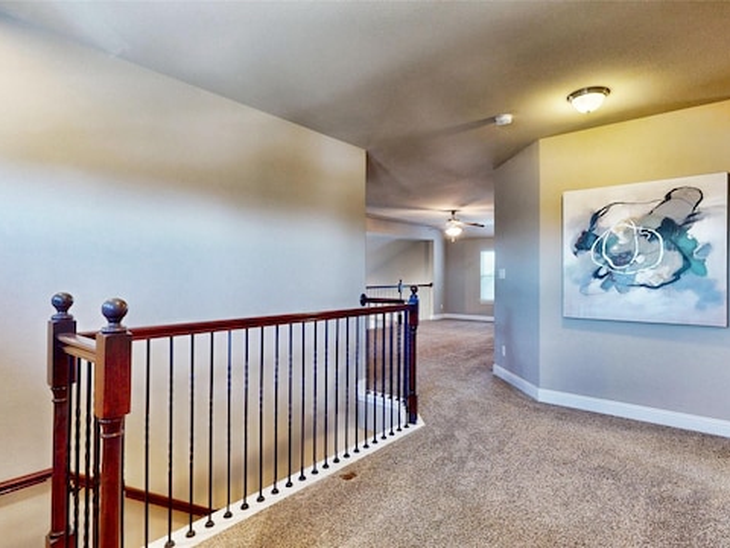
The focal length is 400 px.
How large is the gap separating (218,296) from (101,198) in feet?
3.22

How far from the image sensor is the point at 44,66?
7.57 feet

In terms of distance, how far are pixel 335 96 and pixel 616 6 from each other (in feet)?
6.05

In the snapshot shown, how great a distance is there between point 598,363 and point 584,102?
7.25ft

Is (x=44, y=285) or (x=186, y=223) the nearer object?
(x=44, y=285)

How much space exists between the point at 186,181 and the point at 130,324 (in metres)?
1.04

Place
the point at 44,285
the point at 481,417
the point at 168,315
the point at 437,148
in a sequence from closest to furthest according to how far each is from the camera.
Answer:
the point at 44,285, the point at 168,315, the point at 481,417, the point at 437,148

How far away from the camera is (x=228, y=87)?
295cm

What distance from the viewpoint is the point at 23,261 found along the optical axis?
222cm

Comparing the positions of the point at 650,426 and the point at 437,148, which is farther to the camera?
the point at 437,148

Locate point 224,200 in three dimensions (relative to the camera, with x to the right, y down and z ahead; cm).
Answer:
(-107, -57, 314)

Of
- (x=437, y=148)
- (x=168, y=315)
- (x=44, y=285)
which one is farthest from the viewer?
(x=437, y=148)

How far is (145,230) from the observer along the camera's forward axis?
2707 millimetres

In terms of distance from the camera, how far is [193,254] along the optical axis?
296cm

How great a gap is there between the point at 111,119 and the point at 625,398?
14.4 ft

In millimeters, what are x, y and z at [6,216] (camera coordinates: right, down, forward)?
(-1847, -295, 2175)

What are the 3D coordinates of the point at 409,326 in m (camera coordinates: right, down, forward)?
(0.38, 0.43, 3.29)

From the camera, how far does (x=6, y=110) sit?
86.0 inches

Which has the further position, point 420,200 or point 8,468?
point 420,200

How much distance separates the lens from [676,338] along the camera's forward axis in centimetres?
314

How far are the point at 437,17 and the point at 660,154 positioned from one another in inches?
93.6

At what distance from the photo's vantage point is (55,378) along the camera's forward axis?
168 centimetres

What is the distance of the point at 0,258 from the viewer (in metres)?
2.16
